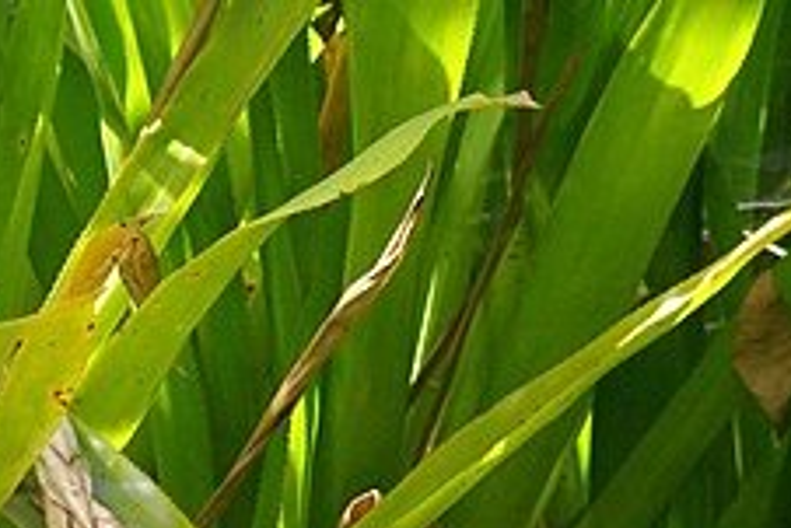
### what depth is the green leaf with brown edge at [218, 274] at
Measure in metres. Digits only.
1.65

